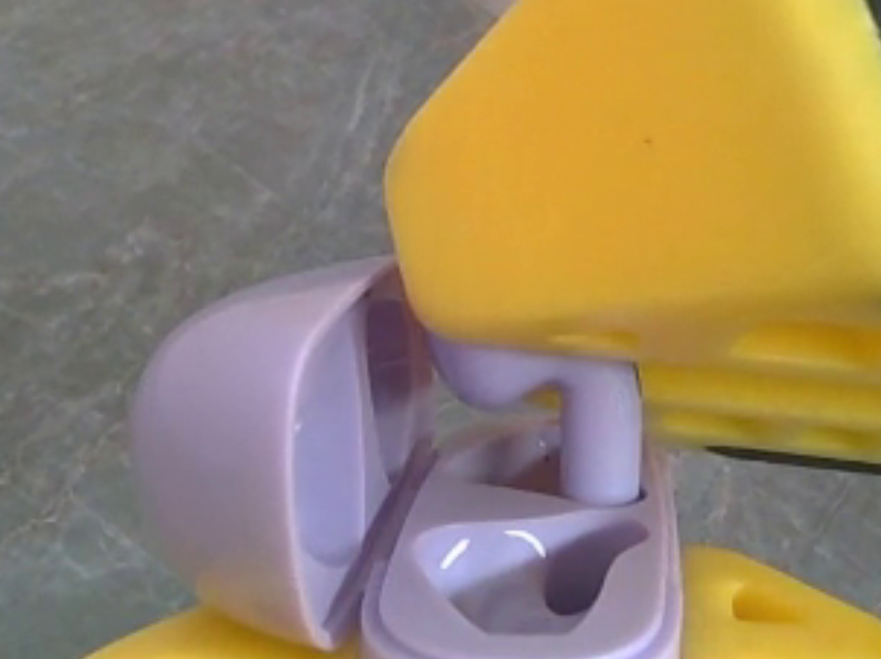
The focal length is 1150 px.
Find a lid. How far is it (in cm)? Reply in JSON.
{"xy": [284, 403], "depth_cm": 6.7}
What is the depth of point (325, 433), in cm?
7.4
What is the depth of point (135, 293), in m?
0.429
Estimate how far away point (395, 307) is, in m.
0.094
